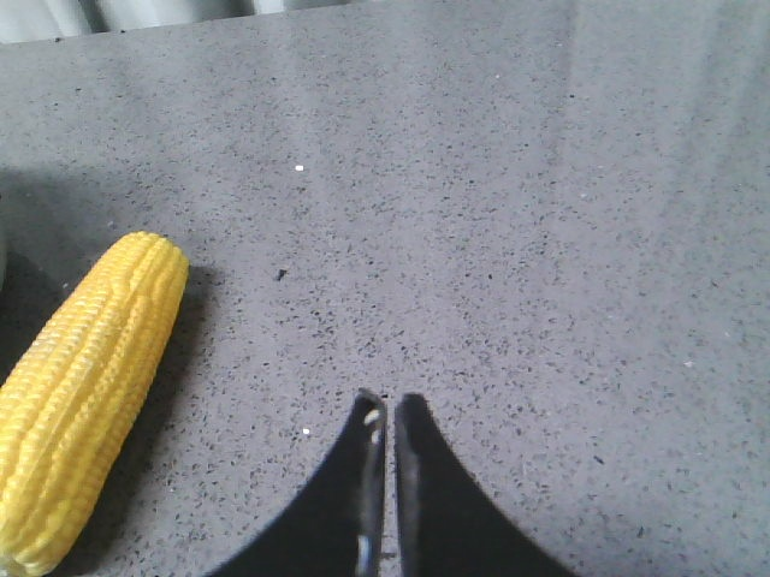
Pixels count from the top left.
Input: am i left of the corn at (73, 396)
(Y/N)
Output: N
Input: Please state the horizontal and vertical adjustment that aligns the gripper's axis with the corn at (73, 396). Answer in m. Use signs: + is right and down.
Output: [-0.118, 0.050]
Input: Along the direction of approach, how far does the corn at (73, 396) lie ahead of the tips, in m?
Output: 0.097
